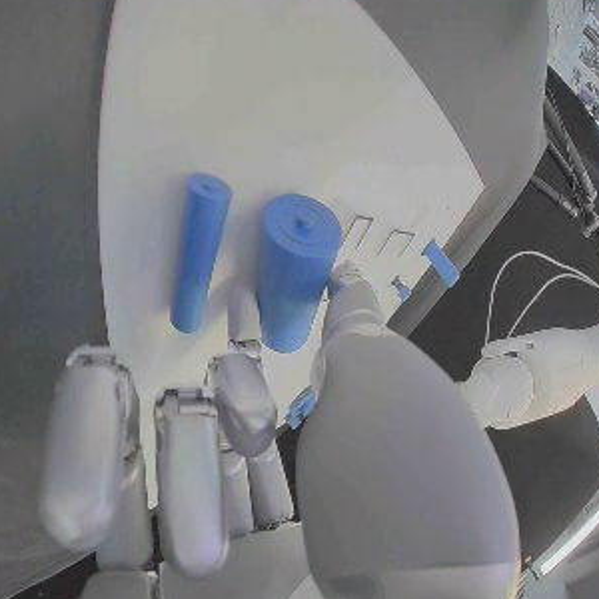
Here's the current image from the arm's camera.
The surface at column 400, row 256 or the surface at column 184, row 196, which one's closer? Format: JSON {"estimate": "surface at column 184, row 196"}
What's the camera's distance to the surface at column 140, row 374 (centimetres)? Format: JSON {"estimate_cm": 12.0}
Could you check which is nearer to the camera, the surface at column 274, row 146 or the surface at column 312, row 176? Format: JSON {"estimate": "surface at column 274, row 146"}
